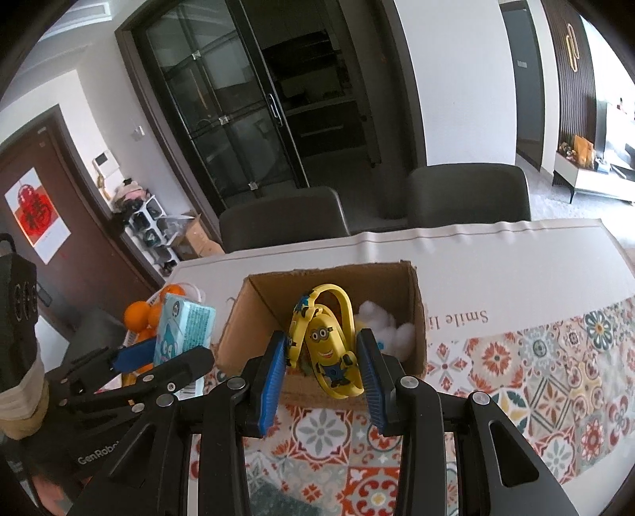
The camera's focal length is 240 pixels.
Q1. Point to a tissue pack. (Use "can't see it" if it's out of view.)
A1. <184, 331>

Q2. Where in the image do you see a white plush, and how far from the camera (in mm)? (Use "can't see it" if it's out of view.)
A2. <378, 325>, 313 millimetres

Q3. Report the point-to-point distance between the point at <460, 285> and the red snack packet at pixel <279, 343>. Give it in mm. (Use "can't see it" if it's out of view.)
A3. can't see it

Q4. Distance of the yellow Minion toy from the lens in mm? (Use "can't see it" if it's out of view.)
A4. The yellow Minion toy sits about 107 millimetres away.

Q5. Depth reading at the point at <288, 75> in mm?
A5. The camera is 2474 millimetres from the point at <288, 75>.

